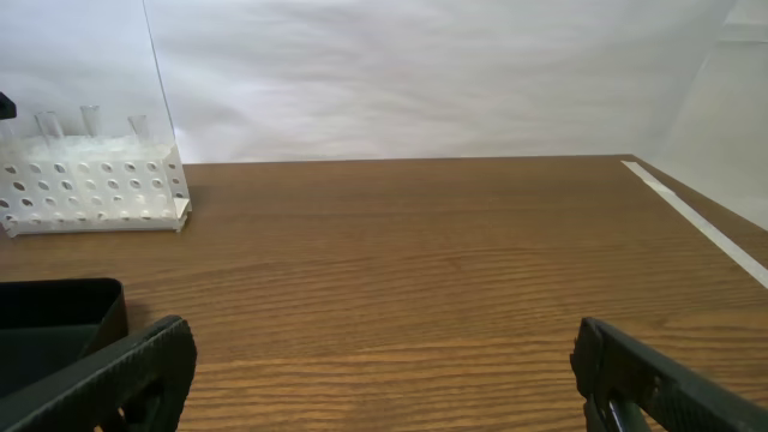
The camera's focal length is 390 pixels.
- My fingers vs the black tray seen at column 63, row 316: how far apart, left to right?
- left: 10.5 inches
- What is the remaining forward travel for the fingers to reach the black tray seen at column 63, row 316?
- 5.2 inches
